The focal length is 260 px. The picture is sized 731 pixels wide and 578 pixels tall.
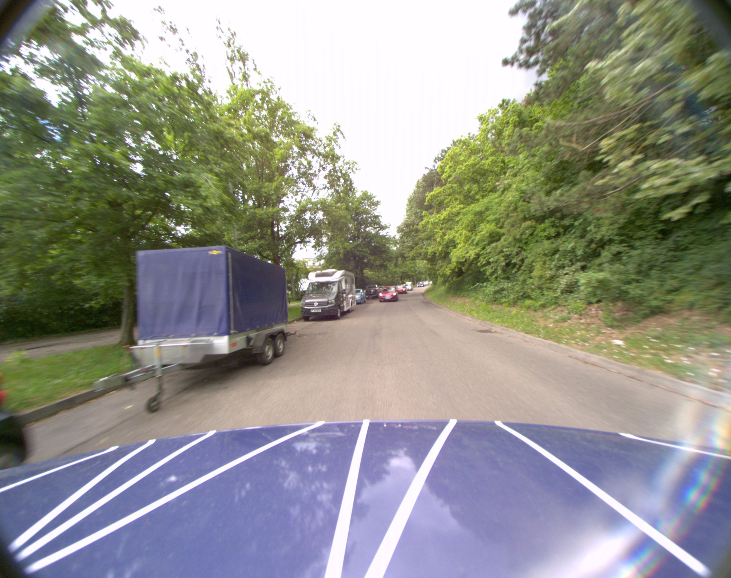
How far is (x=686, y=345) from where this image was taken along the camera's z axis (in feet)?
14.1

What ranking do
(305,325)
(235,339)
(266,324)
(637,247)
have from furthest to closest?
(305,325), (637,247), (266,324), (235,339)

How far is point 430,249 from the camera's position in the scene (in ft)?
61.2

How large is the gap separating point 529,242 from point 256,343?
403 inches

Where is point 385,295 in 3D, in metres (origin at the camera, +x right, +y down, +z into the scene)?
(1.92, 0.43, 26.87)

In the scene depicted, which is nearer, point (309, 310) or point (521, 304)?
point (521, 304)

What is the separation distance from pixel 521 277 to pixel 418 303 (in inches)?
504

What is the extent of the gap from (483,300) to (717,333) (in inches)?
317

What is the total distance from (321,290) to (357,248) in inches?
613

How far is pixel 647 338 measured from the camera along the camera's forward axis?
501cm

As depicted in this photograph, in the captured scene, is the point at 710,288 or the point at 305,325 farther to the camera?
the point at 305,325

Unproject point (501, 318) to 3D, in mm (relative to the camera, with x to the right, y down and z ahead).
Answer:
(5094, 1011, 9683)

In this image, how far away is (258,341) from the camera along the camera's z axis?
5.49m

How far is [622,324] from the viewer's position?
5784 mm

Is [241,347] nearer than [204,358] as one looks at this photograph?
No

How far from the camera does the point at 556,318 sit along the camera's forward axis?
7.74 meters

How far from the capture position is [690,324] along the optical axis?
486 centimetres

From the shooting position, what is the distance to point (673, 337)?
472 cm

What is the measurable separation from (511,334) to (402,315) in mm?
7415

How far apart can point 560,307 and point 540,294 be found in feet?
2.71

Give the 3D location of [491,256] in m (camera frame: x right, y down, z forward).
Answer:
(5.55, -1.55, 11.43)

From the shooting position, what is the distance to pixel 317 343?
822 centimetres

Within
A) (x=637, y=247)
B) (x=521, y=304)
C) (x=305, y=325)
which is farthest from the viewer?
(x=305, y=325)
